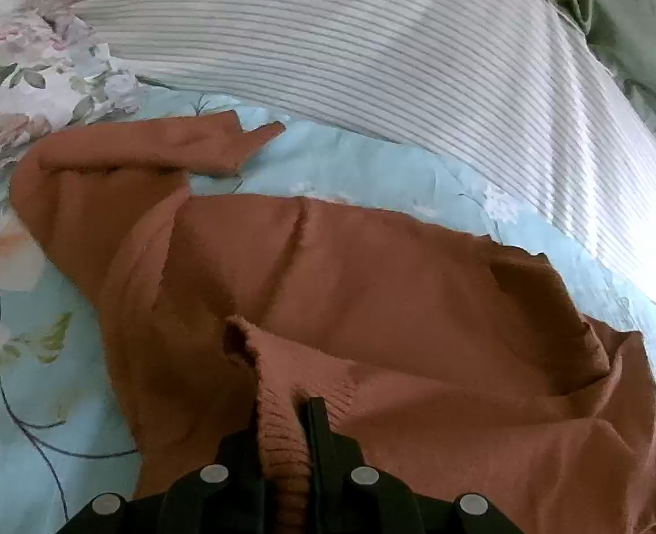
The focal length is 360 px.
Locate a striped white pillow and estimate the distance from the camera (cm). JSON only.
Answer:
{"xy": [383, 42], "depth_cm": 31.7}

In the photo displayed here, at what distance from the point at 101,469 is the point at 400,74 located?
1.350 feet

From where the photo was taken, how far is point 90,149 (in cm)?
22.2

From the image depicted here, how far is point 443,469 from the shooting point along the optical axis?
0.13m

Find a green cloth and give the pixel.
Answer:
(642, 42)

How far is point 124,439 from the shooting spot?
0.422 feet

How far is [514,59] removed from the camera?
30.6 cm

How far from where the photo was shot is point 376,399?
148 mm

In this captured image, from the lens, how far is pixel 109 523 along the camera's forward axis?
0.155 feet

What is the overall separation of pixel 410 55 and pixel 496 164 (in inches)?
6.39

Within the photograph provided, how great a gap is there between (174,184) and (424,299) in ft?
0.62

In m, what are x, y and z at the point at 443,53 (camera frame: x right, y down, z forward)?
(0.127, -0.229, 0.316)

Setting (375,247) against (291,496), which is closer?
(291,496)

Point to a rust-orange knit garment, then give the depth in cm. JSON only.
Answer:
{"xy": [412, 296], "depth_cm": 23.0}

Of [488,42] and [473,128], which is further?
[473,128]

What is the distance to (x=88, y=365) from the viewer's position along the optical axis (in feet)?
0.48

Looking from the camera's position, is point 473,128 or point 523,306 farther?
point 473,128

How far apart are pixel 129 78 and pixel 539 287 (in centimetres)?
46.7

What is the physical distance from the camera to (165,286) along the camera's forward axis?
0.17 meters

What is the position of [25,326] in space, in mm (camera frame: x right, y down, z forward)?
(-167, 27, 143)
